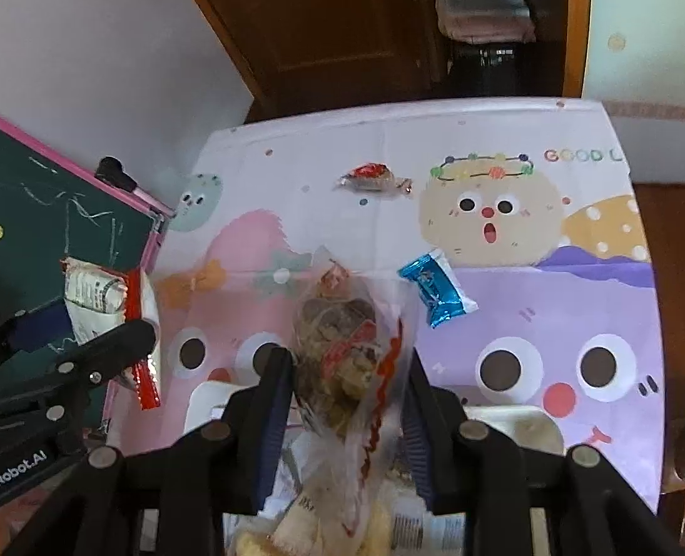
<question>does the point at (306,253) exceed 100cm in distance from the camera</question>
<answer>no</answer>
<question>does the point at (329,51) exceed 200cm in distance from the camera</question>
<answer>no</answer>
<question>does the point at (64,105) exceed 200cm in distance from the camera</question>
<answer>no</answer>
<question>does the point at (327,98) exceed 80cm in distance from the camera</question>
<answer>yes</answer>
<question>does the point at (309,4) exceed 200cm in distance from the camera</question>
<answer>no</answer>
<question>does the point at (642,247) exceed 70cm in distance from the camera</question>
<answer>no</answer>
